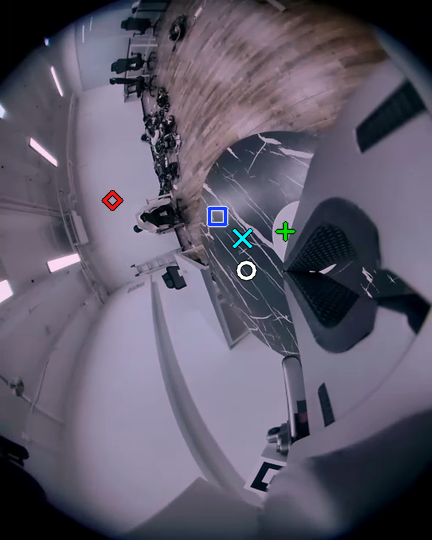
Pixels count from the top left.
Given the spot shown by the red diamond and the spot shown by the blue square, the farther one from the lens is the spot shown by the red diamond.
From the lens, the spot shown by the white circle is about 465 millimetres away.
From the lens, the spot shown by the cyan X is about 405 millimetres away.
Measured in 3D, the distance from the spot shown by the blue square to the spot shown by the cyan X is 152 millimetres.
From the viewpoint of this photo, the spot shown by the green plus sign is 261 millimetres away.
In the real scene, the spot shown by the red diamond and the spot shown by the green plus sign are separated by 4824 millimetres, point to point.
